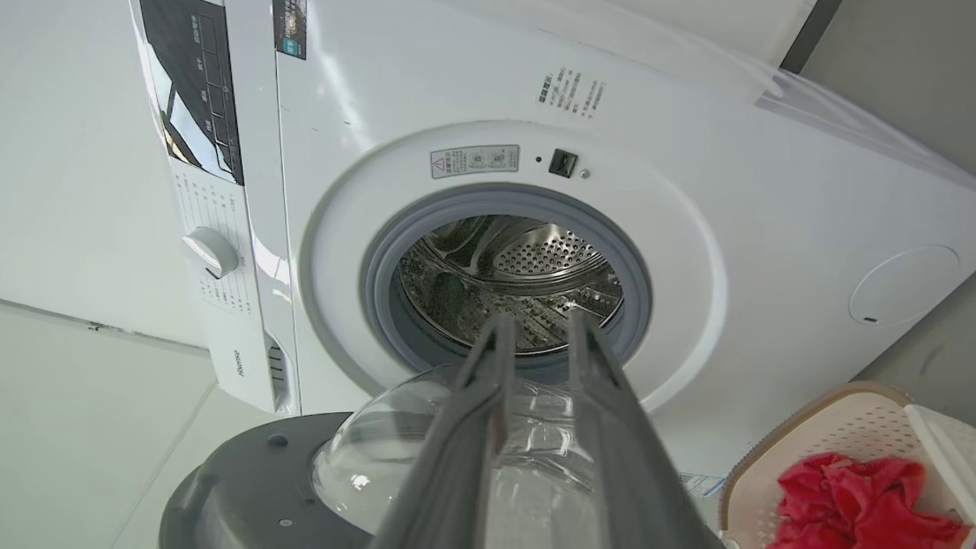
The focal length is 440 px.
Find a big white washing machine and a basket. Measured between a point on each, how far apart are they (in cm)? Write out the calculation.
Big white washing machine: pixel (461, 153), depth ≈ 39.3 cm
Basket: pixel (865, 422), depth ≈ 46.9 cm
Gap across the image ≈ 50.6 cm
Depth gap = 46.9 - 39.3 = 7.6 cm
Total distance = √(gap across the image² + depth gap²) = √(50.6² + 7.6²) = 51.2 cm
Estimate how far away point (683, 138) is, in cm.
35.8
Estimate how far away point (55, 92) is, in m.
1.162
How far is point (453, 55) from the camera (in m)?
0.323
